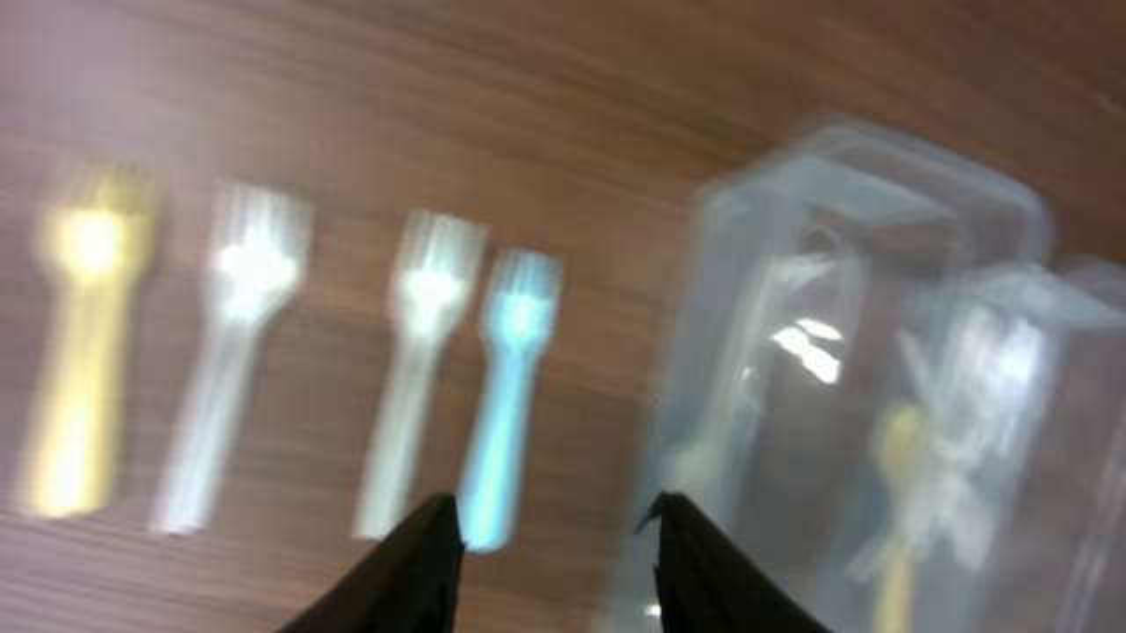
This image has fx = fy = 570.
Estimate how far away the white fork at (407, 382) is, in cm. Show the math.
Physical size ≈ 16.6 cm
Opposite edges: (369, 536), (449, 217)
Size in pixels = √((449 − 369)² + (536 − 217)²) = 329 px
Distance from the camera = focal length × physical size ÷ size in pixels = 570 × 16.6 ÷ 329 = 28.8 cm
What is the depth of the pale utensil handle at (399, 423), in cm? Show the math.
Physical size ≈ 10.2 cm
Opposite edges: (373, 537), (419, 342)
Size in pixels = √((419 − 373)² + (537 − 342)²) = 200 px
Distance from the camera = focal length × physical size ÷ size in pixels = 570 × 10.2 ÷ 200 = 29.1 cm
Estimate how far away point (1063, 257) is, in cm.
39.0
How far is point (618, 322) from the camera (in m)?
0.313
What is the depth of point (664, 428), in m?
0.324
